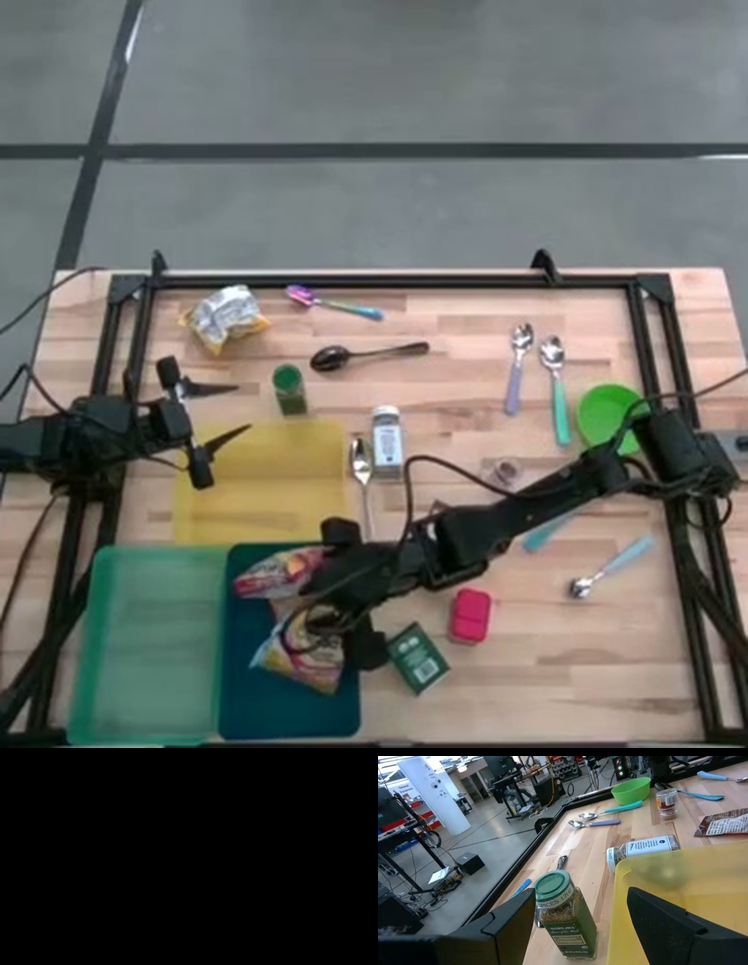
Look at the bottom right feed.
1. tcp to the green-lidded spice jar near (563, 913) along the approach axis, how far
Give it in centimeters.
6.7 centimeters.
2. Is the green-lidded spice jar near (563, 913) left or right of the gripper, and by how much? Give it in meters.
Left by 0.012 meters.
